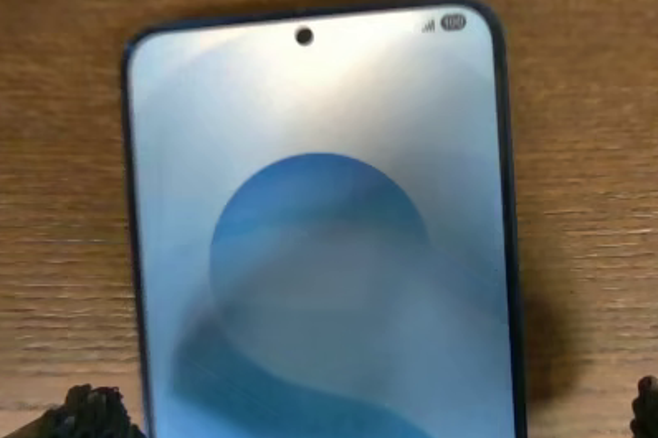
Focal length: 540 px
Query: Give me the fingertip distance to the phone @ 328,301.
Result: approximately 24 mm
